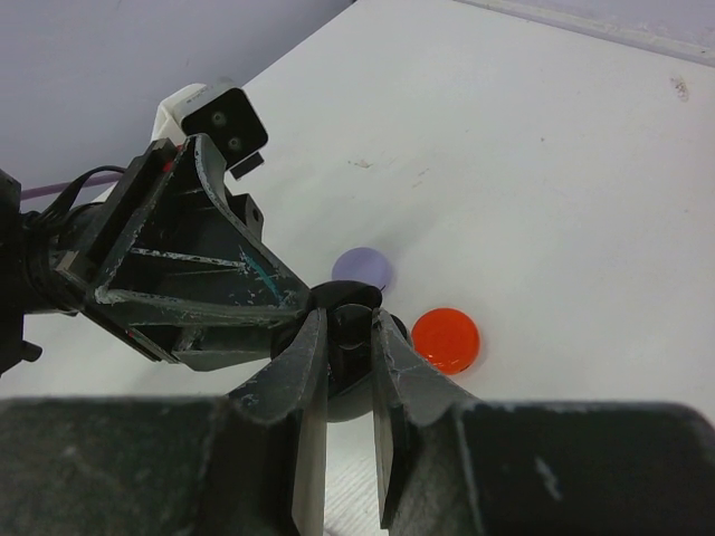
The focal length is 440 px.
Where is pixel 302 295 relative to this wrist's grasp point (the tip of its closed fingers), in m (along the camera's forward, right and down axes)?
(0.006, -0.018, -0.008)

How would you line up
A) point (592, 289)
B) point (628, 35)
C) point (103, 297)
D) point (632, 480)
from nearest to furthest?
point (632, 480) → point (103, 297) → point (592, 289) → point (628, 35)

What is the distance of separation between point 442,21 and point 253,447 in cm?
60.7

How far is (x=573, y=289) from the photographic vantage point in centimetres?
31.7

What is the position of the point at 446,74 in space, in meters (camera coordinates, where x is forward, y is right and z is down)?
(0.487, 0.100, -0.219)

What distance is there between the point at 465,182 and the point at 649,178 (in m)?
0.15

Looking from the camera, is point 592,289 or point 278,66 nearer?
point 592,289

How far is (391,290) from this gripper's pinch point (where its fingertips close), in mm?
213

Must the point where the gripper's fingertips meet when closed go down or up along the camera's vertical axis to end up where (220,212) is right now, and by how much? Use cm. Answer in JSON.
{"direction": "up", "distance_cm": 4.2}

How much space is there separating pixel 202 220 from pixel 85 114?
488 millimetres

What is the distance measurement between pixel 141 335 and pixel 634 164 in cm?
38.2

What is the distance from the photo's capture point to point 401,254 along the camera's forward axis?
0.38m

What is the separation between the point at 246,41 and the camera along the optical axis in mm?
622

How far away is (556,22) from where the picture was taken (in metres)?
0.47

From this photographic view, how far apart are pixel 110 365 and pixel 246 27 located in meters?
0.48

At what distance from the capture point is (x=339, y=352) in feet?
0.50

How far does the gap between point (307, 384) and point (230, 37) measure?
2.126 ft

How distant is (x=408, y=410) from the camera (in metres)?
0.07

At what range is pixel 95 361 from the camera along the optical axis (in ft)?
1.36

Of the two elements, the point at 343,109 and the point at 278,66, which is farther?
the point at 278,66

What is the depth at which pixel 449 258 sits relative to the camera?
36.1 centimetres

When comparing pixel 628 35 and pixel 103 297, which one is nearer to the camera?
pixel 103 297

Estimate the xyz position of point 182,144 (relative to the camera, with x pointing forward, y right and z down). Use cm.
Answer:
(21.8, -8.8, -6.3)

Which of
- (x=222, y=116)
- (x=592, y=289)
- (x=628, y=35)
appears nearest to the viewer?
(x=222, y=116)

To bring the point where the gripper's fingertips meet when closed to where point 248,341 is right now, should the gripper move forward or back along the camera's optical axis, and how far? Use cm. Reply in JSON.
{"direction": "forward", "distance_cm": 3.1}

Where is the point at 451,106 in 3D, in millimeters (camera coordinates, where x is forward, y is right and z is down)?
(456, 99, -171)

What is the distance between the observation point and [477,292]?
13.30 inches
